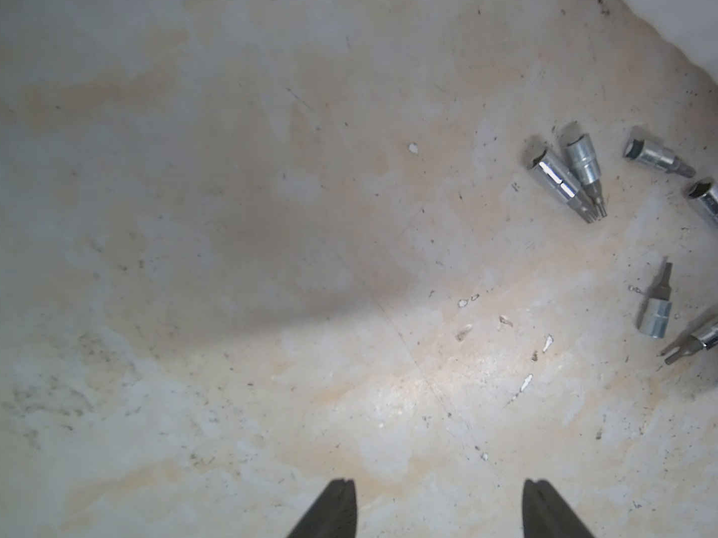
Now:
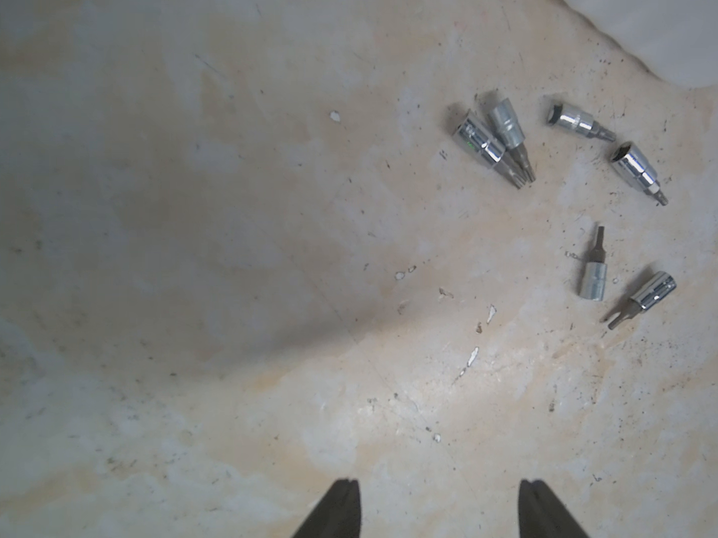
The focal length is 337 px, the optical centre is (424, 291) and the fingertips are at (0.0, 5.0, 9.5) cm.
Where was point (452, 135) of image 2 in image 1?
[526, 169]
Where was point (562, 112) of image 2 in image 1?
[643, 149]
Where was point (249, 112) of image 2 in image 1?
[333, 144]
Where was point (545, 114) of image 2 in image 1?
[623, 147]
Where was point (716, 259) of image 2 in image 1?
out of view
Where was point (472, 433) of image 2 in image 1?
[518, 454]
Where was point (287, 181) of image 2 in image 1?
[364, 210]
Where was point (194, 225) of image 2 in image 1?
[276, 249]
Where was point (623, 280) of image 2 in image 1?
[685, 316]
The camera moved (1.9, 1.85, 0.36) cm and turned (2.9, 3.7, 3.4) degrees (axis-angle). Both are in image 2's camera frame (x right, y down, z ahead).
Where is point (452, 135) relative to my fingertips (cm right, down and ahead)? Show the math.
In image 1: (526, 169)
Lens distortion: small
With the camera's turn undone = (526, 169) rotated by (-2.9, -3.7, -3.4) degrees = (495, 185)
Shift in y = 185 − 135 = 50 px
Pixels from centre = 185 − 291 = -106 px
Depth = (focal length × move down − pixels from centre × move ahead) / shift = (337 × 1.85 − (-106) × 0.36) / 50 = (623.45 − (-38.16)) / 50 = 661.61 / 50 = 13.2 cm
Right of the camera ≈ 1.1 cm
Down from the camera ≈ -5.7 cm
Offset = (right, down, depth) − fingertips = (1.1, -5.7, 13.2) − (0.0, 5.0, 9.5) = (1.1, -10.7, 3.7) cm
Between the fingers? no
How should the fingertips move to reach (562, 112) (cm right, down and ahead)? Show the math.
In image 1: (643, 149)
Lens distortion: small
With the camera's turn undone = (643, 149) rotated by (-2.9, -3.7, -3.4) degrees = (602, 162)
Shift in y = 162 − 112 = 50 px
Pixels from centre = 162 − 291 = -129 px
Depth = (focal length × move down − pixels from centre × move ahead) / shift = (337 × 1.85 − (-129) × 0.36) / 50 = (623.45 − (-46.44)) / 50 = 669.89 / 50 = 13.4 cm
Right of the camera ≈ 5.5 cm
Down from the camera ≈ -6.7 cm
Offset = (right, down, depth) − fingertips = (5.5, -6.7, 13.4) − (0.0, 5.0, 9.5) = (5.5, -11.7, 3.9) cm
Between the fingers? no
